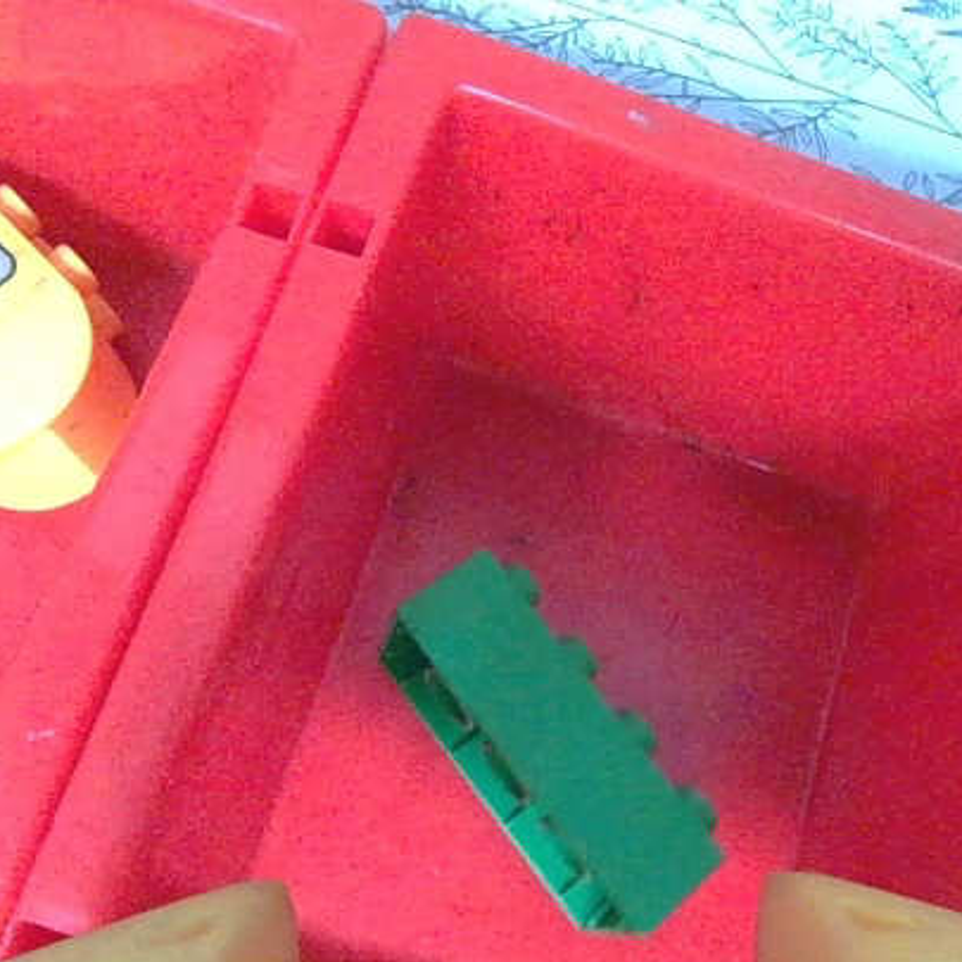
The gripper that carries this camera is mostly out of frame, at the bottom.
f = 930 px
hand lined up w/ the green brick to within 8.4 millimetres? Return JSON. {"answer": false}
